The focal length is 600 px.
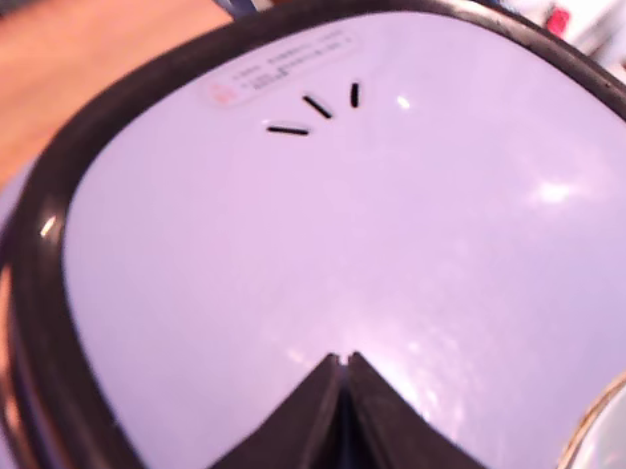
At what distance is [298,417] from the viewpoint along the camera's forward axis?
0.100m

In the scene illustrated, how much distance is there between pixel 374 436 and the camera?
0.094m

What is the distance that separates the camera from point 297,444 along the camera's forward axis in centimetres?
9.1

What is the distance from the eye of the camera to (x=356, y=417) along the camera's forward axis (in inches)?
4.17

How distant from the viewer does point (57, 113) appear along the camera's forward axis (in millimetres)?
398

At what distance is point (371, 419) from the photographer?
0.099 metres

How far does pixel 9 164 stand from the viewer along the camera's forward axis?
36.9cm

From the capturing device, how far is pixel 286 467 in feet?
0.279
